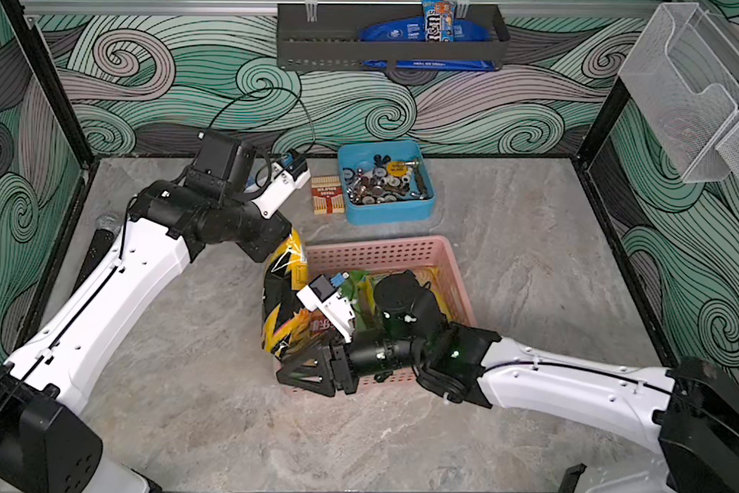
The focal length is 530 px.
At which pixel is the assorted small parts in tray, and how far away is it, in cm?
(387, 182), 117.3 cm
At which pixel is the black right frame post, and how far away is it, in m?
(606, 108), 1.156 m
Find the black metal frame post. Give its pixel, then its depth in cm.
(26, 38), 100.3 cm
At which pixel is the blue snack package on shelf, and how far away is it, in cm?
(437, 23), 91.5 cm
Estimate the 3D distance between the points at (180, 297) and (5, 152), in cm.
41.6
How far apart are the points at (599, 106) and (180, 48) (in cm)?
91.3
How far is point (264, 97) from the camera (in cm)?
116.0
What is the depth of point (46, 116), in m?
1.114
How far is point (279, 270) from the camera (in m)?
0.772
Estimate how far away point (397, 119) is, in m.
1.210
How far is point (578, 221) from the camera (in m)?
1.120
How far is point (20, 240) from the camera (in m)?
1.012
